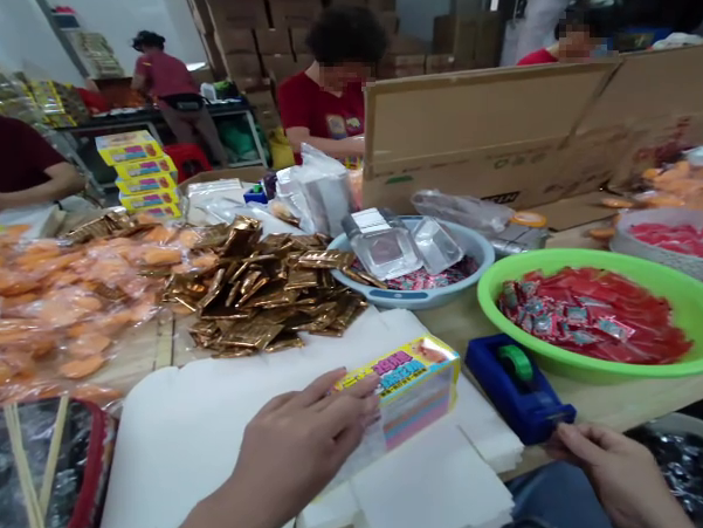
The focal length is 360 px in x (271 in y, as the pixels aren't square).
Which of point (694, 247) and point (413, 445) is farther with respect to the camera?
point (694, 247)

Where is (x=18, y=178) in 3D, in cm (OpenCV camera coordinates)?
(-97.6, -33.2, 112.5)

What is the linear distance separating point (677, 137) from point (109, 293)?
1385 mm

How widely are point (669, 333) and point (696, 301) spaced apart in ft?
0.227

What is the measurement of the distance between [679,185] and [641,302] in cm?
56.8

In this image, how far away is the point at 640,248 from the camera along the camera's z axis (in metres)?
0.566

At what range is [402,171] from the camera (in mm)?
627

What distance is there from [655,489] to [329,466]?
0.268 meters

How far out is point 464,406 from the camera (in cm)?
41.8

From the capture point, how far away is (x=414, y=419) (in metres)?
0.359

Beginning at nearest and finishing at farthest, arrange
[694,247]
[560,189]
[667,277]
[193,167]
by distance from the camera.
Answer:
[667,277] → [694,247] → [560,189] → [193,167]

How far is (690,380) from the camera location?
1.469ft

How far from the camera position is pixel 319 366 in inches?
19.35

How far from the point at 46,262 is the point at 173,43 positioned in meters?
4.208

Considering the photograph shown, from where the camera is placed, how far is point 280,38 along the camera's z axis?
3263mm

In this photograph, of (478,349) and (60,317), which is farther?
(60,317)

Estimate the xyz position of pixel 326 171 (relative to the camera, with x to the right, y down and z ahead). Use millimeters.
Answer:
(-45, -229, 690)

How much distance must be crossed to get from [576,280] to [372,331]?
34.1 centimetres

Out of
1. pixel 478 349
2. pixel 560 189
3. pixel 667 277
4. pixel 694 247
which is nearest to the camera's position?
pixel 478 349

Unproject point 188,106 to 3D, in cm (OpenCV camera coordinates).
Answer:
(-123.6, -158.8, 287.1)

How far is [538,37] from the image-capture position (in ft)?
21.985

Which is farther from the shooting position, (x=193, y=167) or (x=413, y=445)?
(x=193, y=167)

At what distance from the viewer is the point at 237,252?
661 millimetres
